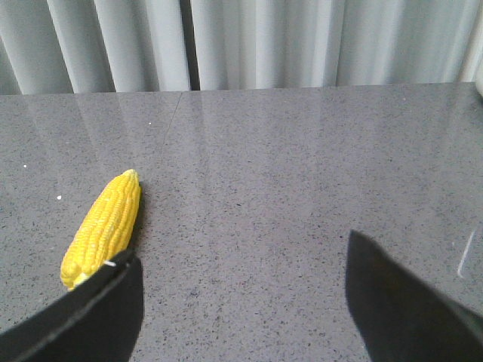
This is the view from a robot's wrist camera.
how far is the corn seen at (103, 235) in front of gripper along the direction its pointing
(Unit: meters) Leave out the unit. 0.211
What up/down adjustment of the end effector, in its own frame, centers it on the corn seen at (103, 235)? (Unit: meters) down 0.110
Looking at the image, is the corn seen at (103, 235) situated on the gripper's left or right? left
